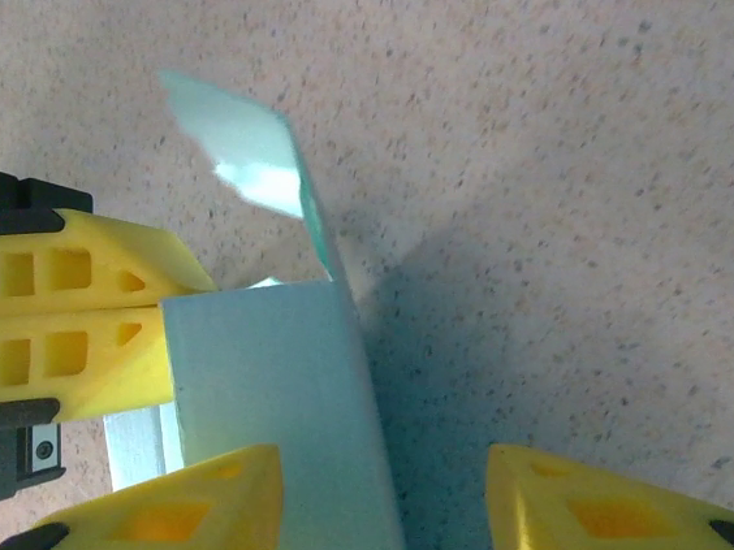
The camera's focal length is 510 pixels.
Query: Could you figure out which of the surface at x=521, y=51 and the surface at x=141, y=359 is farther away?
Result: the surface at x=521, y=51
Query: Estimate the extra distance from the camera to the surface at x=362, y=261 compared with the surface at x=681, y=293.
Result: 5.7cm
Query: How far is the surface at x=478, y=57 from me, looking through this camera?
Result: 22.7cm
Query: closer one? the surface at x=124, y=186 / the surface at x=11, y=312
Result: the surface at x=11, y=312
